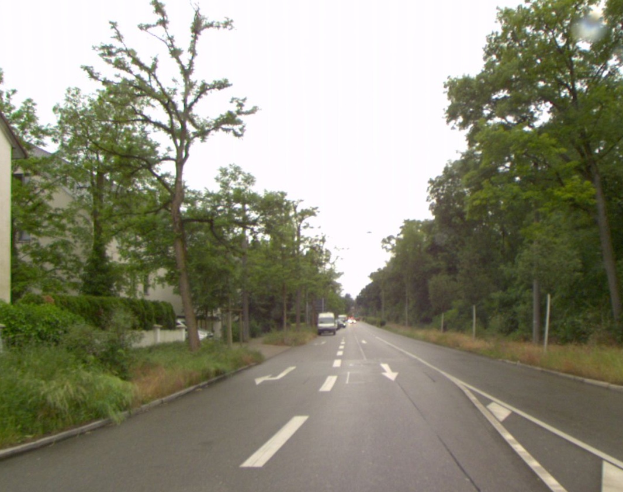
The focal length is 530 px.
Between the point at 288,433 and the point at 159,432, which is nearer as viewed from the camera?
the point at 288,433

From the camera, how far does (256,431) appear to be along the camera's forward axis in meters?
7.94

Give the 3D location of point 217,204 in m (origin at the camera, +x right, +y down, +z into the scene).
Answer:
(-2.78, -1.20, 17.23)

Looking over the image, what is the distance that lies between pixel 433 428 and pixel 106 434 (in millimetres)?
5066

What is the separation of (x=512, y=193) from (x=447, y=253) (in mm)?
40246

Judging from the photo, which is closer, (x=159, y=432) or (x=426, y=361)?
(x=159, y=432)

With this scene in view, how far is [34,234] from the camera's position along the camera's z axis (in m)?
28.7

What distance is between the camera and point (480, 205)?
2509 centimetres

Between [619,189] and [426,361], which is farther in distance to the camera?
[619,189]

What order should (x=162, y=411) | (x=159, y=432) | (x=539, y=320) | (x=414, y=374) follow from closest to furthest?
(x=159, y=432) < (x=162, y=411) < (x=414, y=374) < (x=539, y=320)

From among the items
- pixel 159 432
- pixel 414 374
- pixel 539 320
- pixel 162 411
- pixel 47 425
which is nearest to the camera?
pixel 47 425

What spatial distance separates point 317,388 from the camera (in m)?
12.5

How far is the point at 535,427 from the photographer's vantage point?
7452mm

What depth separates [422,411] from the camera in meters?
8.80

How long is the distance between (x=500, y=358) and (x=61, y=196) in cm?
2729

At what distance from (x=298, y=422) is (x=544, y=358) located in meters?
10.3

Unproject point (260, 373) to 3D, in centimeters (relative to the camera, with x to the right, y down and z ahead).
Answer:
(-154, 407, 1682)

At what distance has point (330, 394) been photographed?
11.5m

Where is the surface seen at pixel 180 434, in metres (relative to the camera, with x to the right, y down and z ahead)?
(-1.95, 2.87, 8.01)

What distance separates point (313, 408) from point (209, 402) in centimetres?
264

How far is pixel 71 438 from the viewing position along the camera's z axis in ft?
25.0

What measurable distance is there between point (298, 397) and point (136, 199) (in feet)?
61.2

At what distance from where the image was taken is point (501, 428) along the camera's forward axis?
7.44 metres
